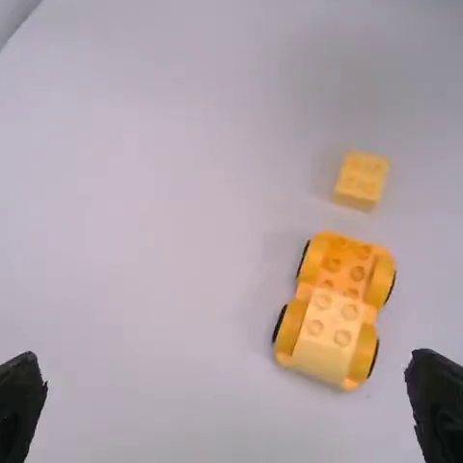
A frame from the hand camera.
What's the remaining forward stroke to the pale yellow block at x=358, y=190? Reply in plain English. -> Counting only the direction the gripper points, the pale yellow block at x=358, y=190 is ahead of the jaw tips by 7.4 in.
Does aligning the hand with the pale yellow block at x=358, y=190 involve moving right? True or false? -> true
